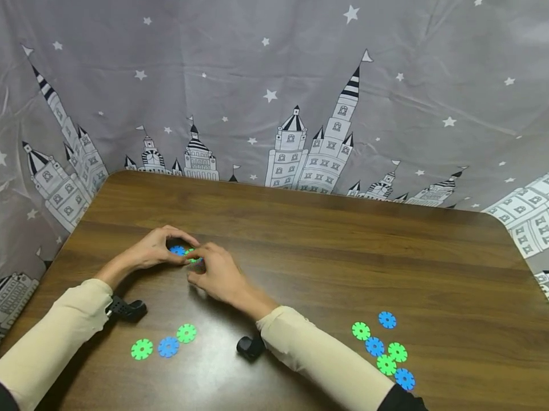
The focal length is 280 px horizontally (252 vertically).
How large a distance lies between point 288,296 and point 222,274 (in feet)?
0.543

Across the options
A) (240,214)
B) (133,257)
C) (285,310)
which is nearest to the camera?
(285,310)

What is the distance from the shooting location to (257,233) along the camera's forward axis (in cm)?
60.6

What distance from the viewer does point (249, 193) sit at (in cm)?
68.6

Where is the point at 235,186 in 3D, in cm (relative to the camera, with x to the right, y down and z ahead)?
(-10.0, -5.4, 69.6)

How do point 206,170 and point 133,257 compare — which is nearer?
point 133,257

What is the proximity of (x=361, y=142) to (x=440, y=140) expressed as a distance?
0.141 meters

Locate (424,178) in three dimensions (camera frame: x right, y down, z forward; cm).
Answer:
(33.2, -6.7, 63.2)

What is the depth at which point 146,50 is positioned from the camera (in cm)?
45.4

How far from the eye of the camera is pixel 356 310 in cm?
52.8

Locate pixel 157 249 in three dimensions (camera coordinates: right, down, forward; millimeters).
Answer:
(-205, 86, 472)

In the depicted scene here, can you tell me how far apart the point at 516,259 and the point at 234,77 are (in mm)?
756

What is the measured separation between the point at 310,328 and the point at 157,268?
31.2 cm

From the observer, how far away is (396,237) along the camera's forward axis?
0.656m

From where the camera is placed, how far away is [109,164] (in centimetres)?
63.4

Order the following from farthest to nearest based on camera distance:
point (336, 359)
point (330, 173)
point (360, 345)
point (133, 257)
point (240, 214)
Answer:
point (330, 173), point (240, 214), point (360, 345), point (133, 257), point (336, 359)

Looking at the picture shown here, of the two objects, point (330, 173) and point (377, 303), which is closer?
point (377, 303)

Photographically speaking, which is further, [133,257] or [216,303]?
[216,303]

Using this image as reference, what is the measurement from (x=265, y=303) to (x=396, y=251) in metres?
0.364

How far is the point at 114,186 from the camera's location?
24.22 inches

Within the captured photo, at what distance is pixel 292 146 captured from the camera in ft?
2.018

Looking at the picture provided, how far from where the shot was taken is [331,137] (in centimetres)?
62.0

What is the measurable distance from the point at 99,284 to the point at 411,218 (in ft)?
2.238
